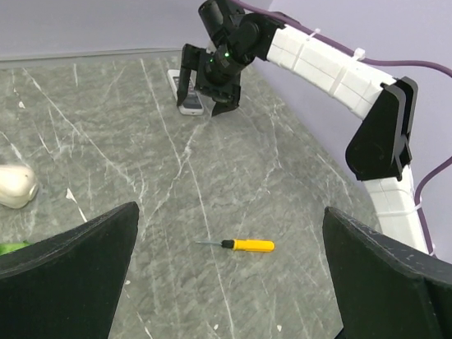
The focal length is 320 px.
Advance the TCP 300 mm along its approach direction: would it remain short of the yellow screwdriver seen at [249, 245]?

No.

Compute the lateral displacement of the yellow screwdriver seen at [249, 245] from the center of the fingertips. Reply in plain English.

The lateral offset of the yellow screwdriver seen at [249, 245] from the gripper fingertips is 1.6 cm right.

